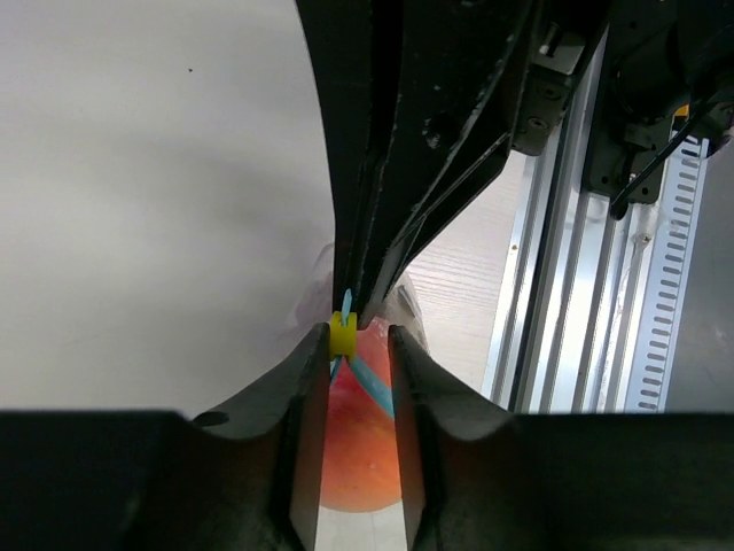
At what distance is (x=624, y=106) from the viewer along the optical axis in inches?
14.91

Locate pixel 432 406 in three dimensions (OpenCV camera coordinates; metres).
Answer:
(0.012, 0.023, 0.081)

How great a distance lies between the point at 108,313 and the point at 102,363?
3.6cm

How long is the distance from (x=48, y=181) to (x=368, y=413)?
1.011 ft

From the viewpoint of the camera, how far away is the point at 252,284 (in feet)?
1.123

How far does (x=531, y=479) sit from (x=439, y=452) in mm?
26

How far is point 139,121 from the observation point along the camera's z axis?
33.1cm

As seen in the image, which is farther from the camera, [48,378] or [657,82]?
[657,82]

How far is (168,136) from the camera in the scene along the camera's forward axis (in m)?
0.334

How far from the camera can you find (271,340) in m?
0.344

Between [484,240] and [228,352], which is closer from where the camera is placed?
[228,352]

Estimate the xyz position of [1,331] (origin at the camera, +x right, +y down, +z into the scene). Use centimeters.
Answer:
(-26.1, 3.7, 31.4)

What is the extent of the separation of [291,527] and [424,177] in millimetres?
78

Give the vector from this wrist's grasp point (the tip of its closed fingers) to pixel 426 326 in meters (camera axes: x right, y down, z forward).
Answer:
(0.048, 0.019, 0.214)

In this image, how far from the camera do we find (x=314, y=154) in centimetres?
35.2

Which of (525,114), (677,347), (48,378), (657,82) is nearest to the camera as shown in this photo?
(525,114)

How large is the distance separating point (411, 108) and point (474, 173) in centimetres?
5.9

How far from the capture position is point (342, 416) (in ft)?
0.510

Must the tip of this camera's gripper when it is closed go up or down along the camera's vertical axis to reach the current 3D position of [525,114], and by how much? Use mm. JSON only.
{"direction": "up", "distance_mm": 66}

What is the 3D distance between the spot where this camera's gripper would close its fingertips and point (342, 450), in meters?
0.042

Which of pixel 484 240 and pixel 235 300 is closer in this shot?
pixel 235 300

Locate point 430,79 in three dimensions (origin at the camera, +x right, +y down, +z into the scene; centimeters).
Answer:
(1.2, -4.0, 8.9)

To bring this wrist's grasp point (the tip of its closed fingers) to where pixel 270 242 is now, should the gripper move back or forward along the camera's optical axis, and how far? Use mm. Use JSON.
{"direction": "forward", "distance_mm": 196}

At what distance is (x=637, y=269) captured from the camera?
394 mm

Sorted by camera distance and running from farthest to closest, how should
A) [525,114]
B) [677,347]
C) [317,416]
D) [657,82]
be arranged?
[677,347]
[657,82]
[525,114]
[317,416]

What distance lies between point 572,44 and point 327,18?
0.192 ft

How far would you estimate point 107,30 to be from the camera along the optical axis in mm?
329
